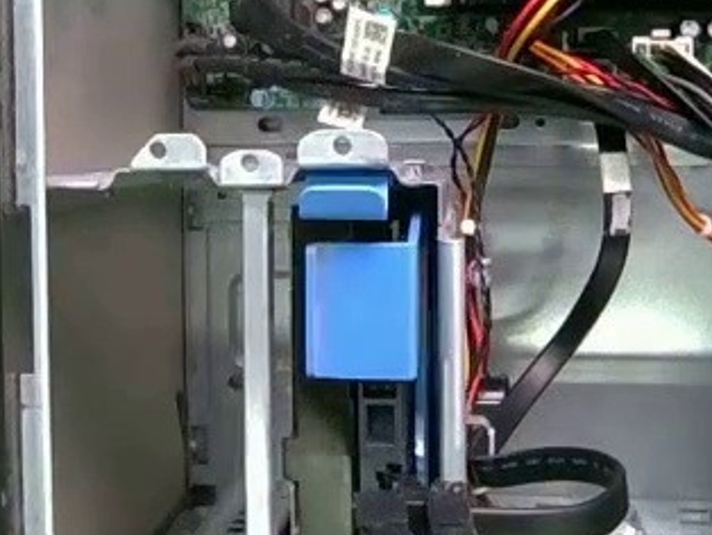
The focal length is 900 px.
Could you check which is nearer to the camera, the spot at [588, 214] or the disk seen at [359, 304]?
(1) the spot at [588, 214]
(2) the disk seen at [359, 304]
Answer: (2)
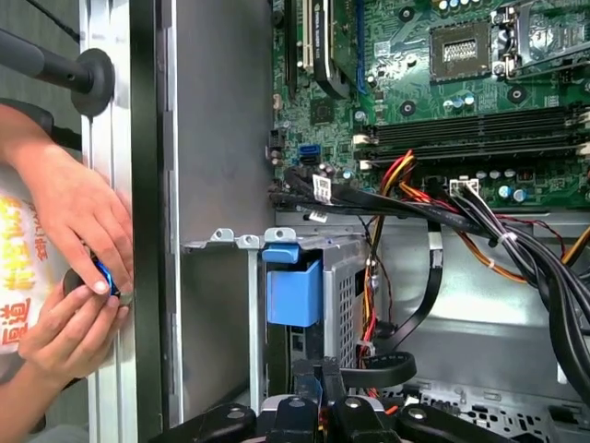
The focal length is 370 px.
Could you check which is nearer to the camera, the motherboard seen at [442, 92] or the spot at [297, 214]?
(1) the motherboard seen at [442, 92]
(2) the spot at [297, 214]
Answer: (1)
